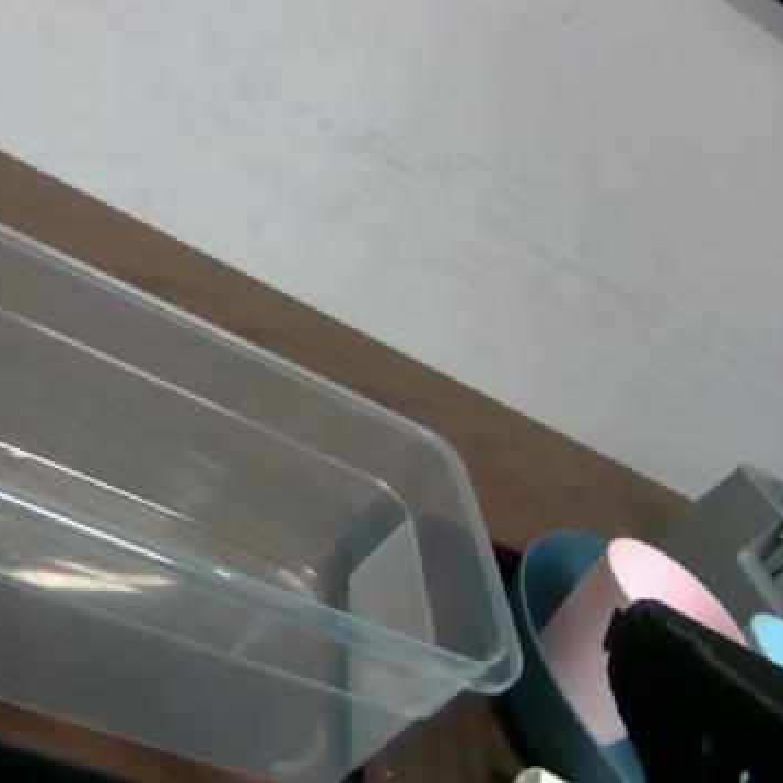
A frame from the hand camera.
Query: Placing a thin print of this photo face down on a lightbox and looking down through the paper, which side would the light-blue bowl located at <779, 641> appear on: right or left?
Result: left
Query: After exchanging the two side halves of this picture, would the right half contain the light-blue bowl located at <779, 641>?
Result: no
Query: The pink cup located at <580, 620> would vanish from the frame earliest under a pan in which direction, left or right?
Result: left
